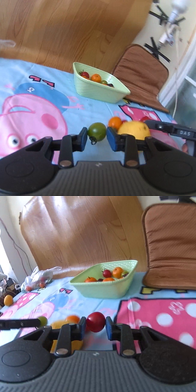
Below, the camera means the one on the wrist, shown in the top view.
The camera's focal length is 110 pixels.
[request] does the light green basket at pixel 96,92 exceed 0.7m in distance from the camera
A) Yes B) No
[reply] B)
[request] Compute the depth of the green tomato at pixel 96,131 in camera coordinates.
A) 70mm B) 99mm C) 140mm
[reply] C)
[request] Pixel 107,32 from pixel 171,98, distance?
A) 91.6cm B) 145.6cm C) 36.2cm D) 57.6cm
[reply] D)
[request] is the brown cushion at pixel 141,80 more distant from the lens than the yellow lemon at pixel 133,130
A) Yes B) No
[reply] A)
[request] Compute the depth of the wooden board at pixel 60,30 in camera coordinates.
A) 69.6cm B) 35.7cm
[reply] B)
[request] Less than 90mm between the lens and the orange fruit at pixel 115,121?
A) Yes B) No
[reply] B)
